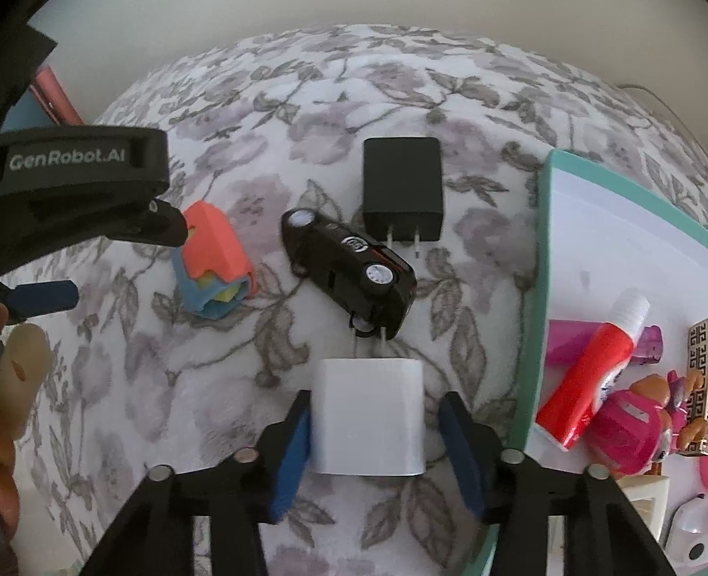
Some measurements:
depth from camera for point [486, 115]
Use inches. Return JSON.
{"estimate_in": 7.6}

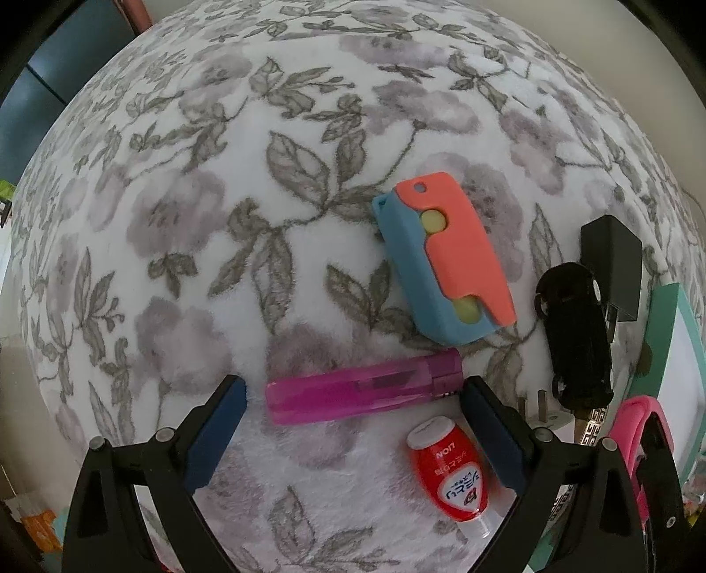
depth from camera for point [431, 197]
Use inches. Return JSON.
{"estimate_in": 4.0}

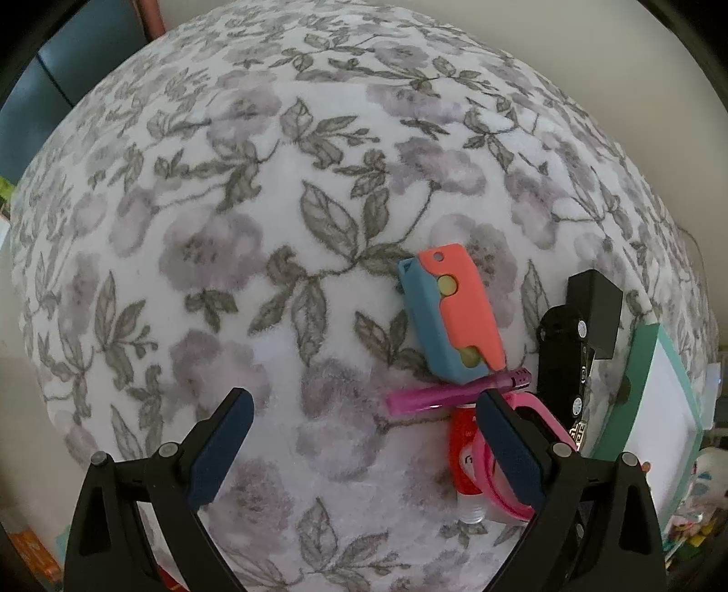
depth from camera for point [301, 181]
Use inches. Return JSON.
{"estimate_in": 6.3}

